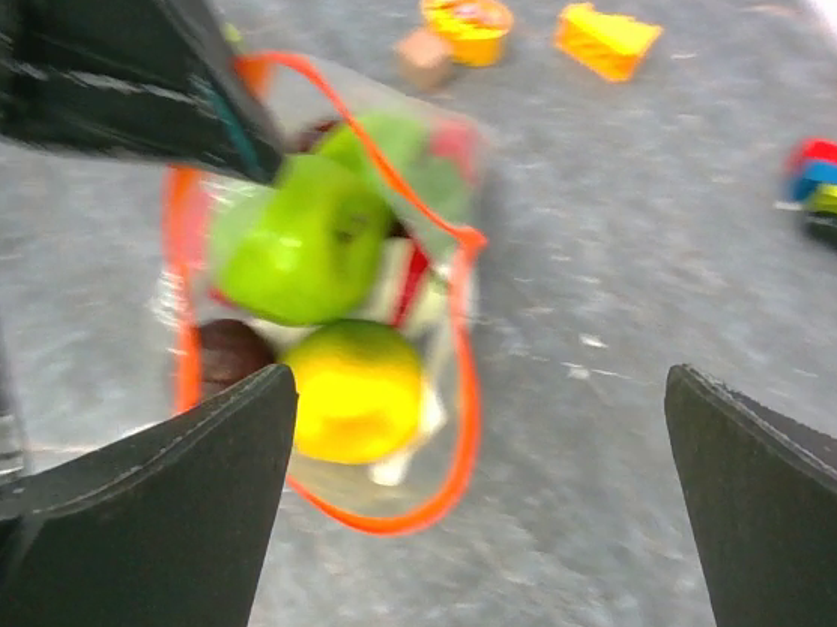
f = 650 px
Operator: How far away from the viewer does the wooden cube at column 426, row 56 sit, in inches? Just the number.
Robot: 19.1
Operator: Tell me the sideways distance I'd have to cover to line up with the yellow fruit at column 355, row 361. Report lengths in inches.
Robot: 2.3 left
Operator: For this image, determine the depth of the yellow fruit at column 355, row 361. Report lengths in inches. Just the number.
Robot: 11.8
Operator: How big is the sideways gap from the hand to the wooden cube at column 426, row 56, and which way, in inches?
Robot: 1.7 left
